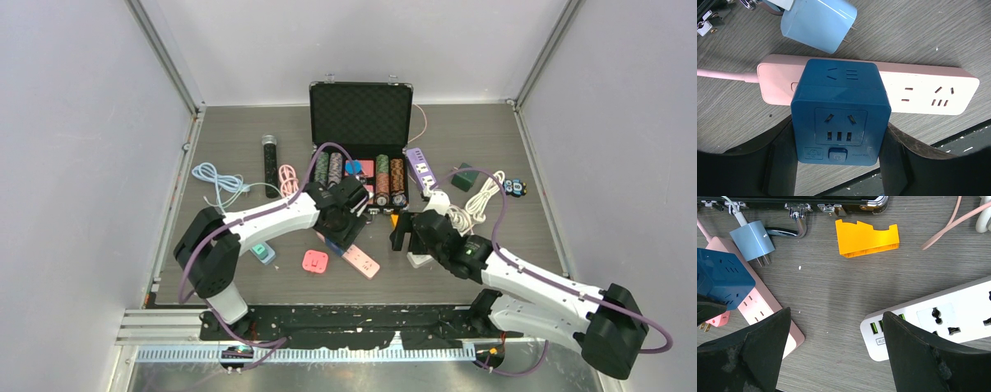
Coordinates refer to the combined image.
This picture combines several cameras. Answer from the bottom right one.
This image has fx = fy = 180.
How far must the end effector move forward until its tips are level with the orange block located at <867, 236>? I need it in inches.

3.3 inches

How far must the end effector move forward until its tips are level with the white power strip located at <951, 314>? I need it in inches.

0.4 inches

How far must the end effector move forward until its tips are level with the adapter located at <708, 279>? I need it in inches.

1.8 inches

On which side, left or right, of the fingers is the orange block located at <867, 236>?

right

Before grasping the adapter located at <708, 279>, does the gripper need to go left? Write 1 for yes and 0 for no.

1

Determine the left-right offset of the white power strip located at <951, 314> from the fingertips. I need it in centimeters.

11.0 centimeters right

